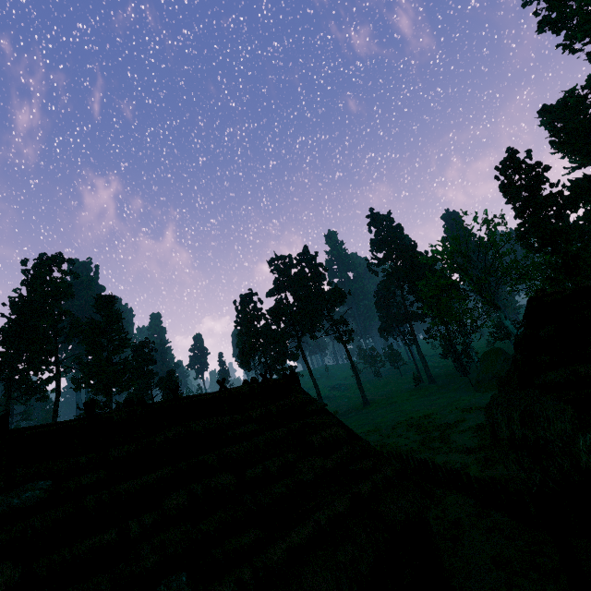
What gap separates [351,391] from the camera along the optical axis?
79.4 m

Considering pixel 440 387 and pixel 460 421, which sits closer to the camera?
pixel 460 421

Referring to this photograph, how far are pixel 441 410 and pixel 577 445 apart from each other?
3326 cm

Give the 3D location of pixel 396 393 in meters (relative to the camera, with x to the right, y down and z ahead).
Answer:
(21.06, 20.48, 61.53)

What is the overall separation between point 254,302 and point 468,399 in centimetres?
4222

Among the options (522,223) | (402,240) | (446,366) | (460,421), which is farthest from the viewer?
(446,366)

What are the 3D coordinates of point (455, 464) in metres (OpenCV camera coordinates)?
(8.87, 9.33, 16.36)

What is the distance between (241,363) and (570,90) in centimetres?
6860

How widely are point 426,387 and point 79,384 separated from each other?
65764mm

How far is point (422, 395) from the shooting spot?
5575 cm

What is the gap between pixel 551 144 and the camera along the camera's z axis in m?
56.2

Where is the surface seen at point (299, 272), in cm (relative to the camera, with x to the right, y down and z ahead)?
(99, -538, 7025)

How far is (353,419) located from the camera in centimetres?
4812

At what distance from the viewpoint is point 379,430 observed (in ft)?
109

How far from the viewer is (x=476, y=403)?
110ft

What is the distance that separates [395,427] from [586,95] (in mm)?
54091

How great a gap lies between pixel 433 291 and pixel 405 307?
2199 cm

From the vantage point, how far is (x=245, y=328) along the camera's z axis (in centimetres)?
6034

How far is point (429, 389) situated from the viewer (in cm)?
5891

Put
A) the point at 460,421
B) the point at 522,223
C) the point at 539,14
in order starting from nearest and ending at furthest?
the point at 460,421, the point at 522,223, the point at 539,14

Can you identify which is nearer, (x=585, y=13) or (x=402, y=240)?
(x=585, y=13)

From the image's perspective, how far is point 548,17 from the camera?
44938 mm

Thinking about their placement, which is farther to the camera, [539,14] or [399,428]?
[539,14]
